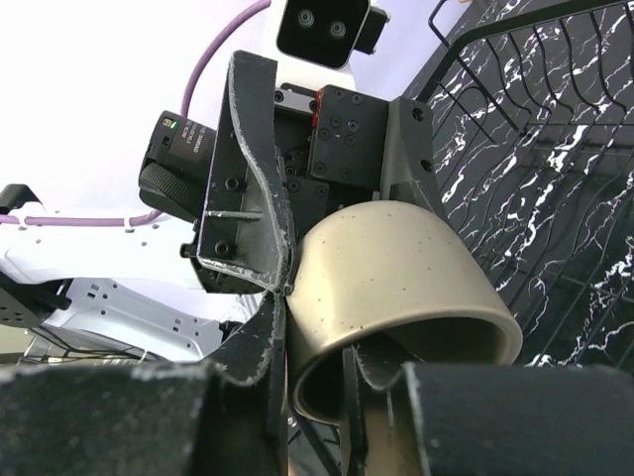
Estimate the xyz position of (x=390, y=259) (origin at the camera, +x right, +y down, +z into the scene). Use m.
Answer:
(0.018, 0.004, 0.101)

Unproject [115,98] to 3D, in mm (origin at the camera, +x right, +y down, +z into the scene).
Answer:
(-342, -239, 640)

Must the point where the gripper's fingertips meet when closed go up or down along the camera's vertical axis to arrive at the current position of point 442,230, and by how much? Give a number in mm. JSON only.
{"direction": "up", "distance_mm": 23}

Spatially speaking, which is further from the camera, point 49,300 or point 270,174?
point 49,300

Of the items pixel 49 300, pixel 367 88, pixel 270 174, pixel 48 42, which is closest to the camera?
pixel 270 174

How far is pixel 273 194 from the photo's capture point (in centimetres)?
13.5

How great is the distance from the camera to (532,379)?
3.3cm

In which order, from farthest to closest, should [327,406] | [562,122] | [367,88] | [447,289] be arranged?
[367,88]
[562,122]
[327,406]
[447,289]

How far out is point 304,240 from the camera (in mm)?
125

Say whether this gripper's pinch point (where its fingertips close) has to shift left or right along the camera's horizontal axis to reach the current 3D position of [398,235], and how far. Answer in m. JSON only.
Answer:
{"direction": "right", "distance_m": 0.023}

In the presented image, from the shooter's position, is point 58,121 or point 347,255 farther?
point 58,121

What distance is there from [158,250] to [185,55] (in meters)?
0.466

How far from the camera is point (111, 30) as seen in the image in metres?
0.602

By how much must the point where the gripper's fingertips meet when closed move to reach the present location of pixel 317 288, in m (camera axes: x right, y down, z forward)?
(0.001, -0.007, -0.045)

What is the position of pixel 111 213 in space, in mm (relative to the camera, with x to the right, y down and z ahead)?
(-187, -25, 344)

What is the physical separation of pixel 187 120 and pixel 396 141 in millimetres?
141

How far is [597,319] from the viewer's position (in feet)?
1.106

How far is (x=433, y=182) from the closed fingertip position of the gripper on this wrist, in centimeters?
8.0

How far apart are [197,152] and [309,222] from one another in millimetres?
100

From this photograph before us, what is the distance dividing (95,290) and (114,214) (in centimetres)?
13.1

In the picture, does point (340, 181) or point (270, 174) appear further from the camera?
point (340, 181)

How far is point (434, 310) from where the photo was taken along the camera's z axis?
8.8 centimetres

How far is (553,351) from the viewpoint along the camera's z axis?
351 millimetres

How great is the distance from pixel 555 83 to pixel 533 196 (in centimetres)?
17.2

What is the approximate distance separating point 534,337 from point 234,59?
35.8cm

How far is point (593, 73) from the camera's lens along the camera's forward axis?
45.9 cm

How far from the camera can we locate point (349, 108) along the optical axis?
20.6 cm
